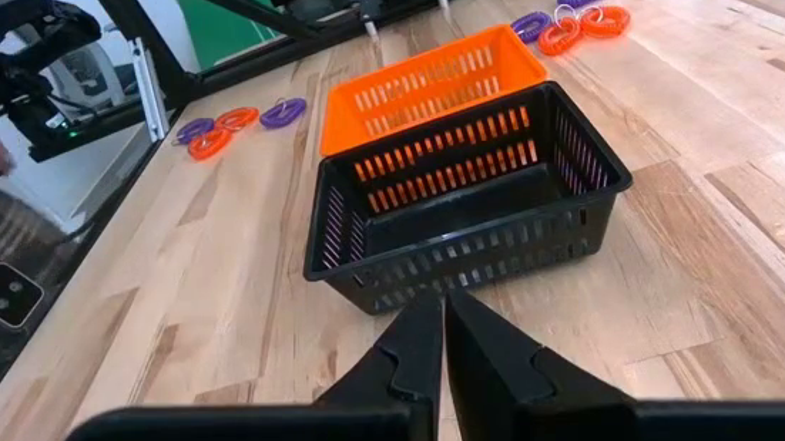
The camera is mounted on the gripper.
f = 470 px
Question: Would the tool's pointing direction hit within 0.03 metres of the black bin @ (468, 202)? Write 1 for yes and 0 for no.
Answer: 0

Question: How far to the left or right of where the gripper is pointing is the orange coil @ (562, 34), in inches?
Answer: Roughly 6 inches to the right for the orange coil @ (562, 34).

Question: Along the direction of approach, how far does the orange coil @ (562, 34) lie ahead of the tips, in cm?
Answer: 39 centimetres more.

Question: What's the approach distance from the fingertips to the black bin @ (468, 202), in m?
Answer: I'd say 0.19 metres.

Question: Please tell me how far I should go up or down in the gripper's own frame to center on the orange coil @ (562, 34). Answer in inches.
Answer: The TCP, moving up or down in gripper coordinates to center on the orange coil @ (562, 34), needs to go 3 inches up.

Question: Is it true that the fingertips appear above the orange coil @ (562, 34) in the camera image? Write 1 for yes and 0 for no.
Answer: 0.

